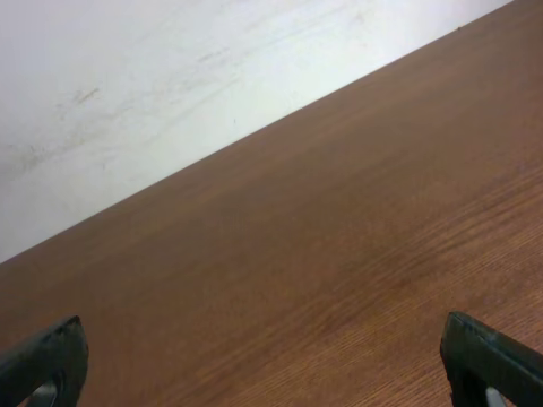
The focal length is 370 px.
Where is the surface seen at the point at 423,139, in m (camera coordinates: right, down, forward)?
(0.184, -0.077, 0.446)

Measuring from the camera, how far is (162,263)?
43.3cm

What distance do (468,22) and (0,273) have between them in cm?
92.8

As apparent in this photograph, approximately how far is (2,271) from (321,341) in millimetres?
545

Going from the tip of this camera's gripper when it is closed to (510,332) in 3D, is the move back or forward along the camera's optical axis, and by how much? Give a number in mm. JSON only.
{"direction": "forward", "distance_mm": 144}

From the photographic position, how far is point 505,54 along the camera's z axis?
54.6 cm

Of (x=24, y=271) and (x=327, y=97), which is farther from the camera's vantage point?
(x=327, y=97)

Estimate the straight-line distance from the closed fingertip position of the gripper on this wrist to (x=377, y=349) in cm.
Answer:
19.7

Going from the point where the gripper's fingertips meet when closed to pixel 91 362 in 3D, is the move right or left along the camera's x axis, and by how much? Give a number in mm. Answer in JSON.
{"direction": "left", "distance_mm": 172}

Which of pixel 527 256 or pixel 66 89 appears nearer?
pixel 527 256

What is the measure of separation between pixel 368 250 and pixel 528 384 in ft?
0.91

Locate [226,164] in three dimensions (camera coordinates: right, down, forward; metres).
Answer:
(-0.071, -0.062, 0.582)

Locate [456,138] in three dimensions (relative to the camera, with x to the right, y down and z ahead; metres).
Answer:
(0.214, -0.075, 0.425)

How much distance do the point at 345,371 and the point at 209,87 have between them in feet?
1.54

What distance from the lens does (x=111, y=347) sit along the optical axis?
0.36 meters

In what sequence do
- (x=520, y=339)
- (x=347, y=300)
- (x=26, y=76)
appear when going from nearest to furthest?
(x=520, y=339) < (x=347, y=300) < (x=26, y=76)

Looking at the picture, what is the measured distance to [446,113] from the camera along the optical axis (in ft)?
1.55

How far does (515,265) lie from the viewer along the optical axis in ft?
0.91

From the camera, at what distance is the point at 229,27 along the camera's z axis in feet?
1.82

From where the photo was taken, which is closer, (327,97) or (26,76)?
(26,76)

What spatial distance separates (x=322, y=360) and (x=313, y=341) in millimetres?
17

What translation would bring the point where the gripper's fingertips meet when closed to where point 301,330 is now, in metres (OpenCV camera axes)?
(0.026, 0.069, 0.201)

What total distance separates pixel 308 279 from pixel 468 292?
0.425ft

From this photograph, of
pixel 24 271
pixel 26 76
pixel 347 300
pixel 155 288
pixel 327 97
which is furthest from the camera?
pixel 327 97

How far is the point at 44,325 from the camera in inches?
16.63

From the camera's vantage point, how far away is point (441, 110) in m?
0.48

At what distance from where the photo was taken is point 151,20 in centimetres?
51.6
